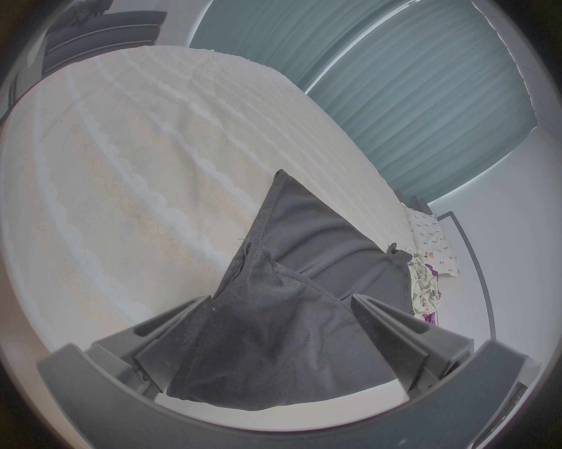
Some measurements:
The distance from the camera to the spot at [224, 290] is 4.5 inches.
A straight line from the spot at [287, 127] to the spot at [303, 289] would be 14.6 inches long.
Along the optical axis, the spot at [402, 208] lies beyond the spot at [313, 344] by 38.8 inches.
The camera is separated from the spot at [287, 127] by 13.7 inches.
The estimated depth of the spot at [359, 143] from the camera is 50.7 inches.
